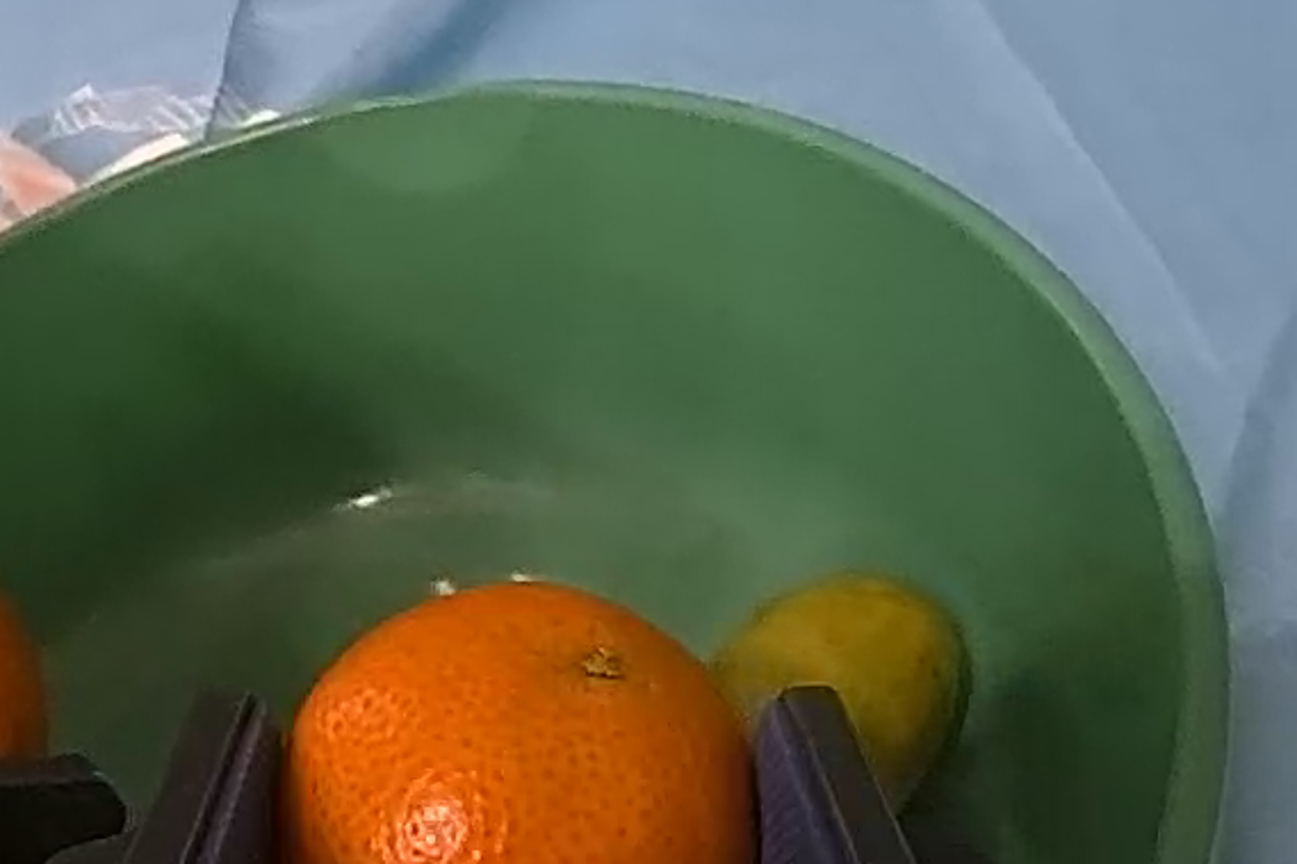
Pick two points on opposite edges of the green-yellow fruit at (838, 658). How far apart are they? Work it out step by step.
Physical size: about 3.2 cm
Edges: (754, 611), (959, 726)
Apparent size = sqrt((959 - 754)^2 + (726 - 611)^2) = 235 px
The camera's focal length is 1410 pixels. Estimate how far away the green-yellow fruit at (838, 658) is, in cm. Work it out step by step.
Distance from the camera = focal length * physical size / apparent size = 1410 * 3.2 / 235 = 19.2 cm
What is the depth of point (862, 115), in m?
0.33
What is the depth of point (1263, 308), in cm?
25.7
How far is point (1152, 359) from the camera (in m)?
0.25
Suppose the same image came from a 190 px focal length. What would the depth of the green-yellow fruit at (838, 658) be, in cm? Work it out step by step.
Distance from the camera = focal length * physical size / apparent size = 190 * 3.2 / 235 = 2.6 cm
